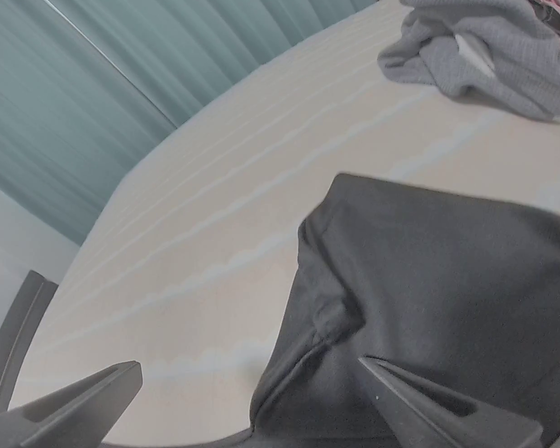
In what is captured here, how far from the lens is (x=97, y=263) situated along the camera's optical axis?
0.42 metres

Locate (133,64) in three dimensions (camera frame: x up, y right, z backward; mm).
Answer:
(903, -755, -1000)

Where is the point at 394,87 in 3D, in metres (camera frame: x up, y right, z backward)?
(0.148, 0.128, -0.231)

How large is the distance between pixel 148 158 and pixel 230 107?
59.0cm

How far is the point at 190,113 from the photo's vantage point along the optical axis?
1240 mm

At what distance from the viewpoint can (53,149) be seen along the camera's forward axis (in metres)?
1.19

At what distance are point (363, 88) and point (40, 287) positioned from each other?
2.37 meters

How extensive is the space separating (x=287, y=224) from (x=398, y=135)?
11.7 centimetres

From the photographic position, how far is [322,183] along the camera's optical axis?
0.622ft

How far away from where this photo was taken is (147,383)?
141 millimetres

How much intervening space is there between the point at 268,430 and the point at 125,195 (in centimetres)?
84.4

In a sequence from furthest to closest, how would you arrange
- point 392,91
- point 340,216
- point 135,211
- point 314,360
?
point 135,211
point 392,91
point 340,216
point 314,360

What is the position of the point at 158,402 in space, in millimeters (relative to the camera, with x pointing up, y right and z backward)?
(-128, -84, -125)

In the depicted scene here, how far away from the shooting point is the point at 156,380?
13.9cm

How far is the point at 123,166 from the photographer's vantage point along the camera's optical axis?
4.566 feet

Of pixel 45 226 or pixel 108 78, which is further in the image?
pixel 45 226

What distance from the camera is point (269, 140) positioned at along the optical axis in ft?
1.00

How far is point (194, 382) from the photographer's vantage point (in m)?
0.12

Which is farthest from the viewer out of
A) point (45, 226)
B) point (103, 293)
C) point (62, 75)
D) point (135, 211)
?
point (45, 226)

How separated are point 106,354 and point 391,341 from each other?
27.9 centimetres

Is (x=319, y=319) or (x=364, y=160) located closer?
(x=319, y=319)

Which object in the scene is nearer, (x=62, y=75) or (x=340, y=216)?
(x=340, y=216)

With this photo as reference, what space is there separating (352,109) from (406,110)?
0.06m
